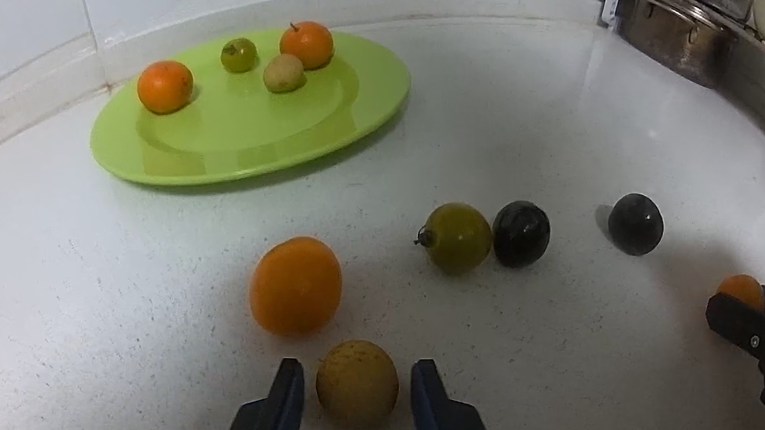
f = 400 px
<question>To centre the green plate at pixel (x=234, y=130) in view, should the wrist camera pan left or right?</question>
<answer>Left.</answer>
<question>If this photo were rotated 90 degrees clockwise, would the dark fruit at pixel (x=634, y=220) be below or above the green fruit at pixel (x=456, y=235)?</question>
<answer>Below.</answer>
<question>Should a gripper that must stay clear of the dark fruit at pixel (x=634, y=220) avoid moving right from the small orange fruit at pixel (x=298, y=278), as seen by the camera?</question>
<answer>Yes.</answer>
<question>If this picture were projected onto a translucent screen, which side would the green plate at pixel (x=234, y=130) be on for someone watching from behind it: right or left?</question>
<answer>Right.</answer>
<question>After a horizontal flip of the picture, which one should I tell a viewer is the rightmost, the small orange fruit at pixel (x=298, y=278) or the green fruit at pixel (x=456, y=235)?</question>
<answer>The small orange fruit.</answer>
